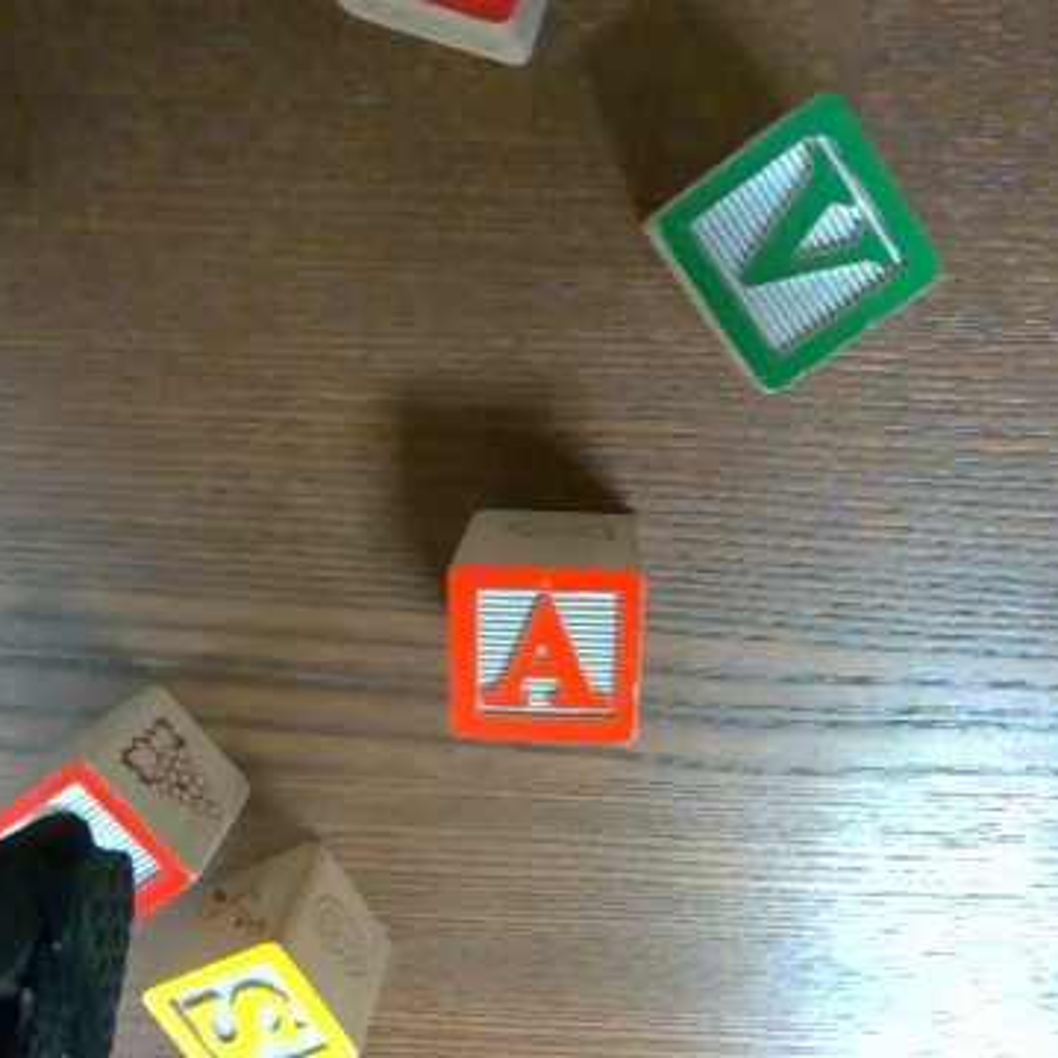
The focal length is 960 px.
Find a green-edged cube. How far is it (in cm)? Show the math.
Pixel: (792, 239)
Edge pixels: (704, 310), (889, 180)
Span in pixels = √((889 - 704)² + (310 - 180)²) = 226 px
True span ≈ 3.0 cm
Depth = focal length · true span / span in pixels = 960 · 3.0 / 226 = 12.7 cm
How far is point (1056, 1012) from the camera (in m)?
0.209
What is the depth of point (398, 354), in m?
0.169
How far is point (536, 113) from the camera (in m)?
0.157
